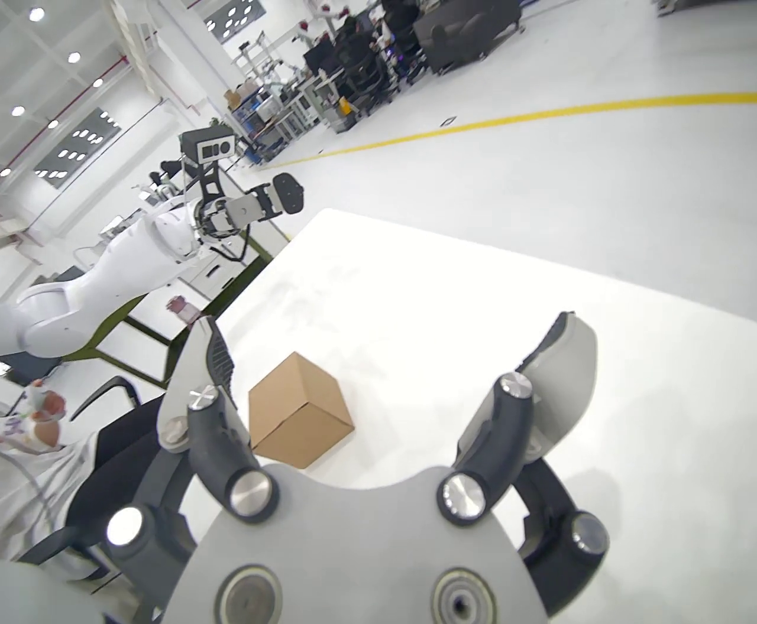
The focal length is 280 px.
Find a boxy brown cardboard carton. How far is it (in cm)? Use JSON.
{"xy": [298, 410], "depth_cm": 27.9}
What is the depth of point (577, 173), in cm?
121.2
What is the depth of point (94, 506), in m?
0.568
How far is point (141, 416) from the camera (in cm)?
73.1
